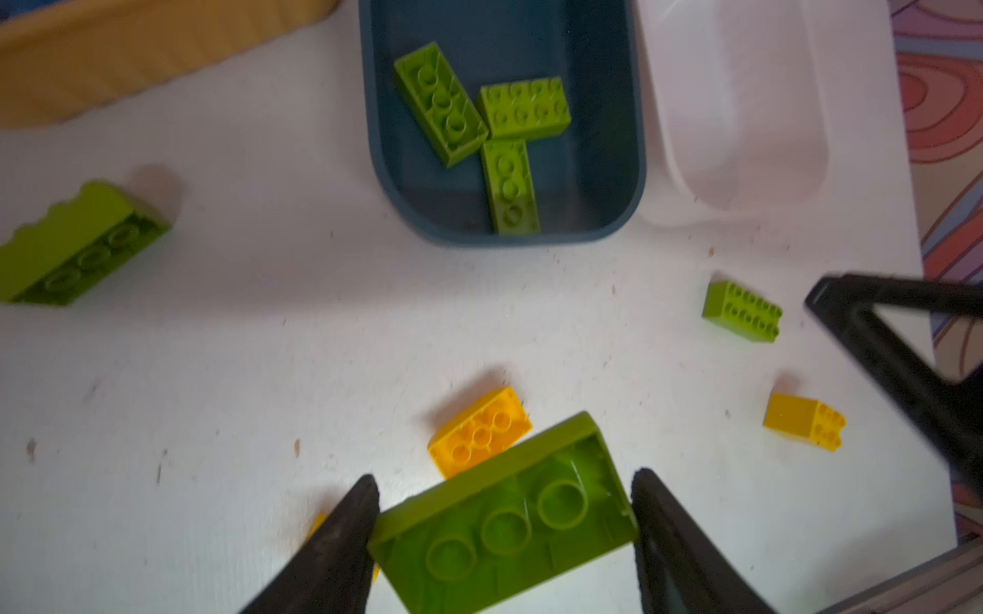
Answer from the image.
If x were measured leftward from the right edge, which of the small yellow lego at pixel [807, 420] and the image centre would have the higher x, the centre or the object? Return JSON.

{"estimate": "the centre"}

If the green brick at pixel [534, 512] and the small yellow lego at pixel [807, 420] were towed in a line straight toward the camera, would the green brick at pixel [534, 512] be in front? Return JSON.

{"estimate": "yes"}

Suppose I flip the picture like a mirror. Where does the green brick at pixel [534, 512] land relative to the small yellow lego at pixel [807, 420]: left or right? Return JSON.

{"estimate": "right"}

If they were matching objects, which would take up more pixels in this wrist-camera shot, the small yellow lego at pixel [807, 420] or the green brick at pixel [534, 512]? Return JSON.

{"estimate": "the green brick"}

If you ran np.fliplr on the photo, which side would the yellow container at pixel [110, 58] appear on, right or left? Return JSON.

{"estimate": "right"}

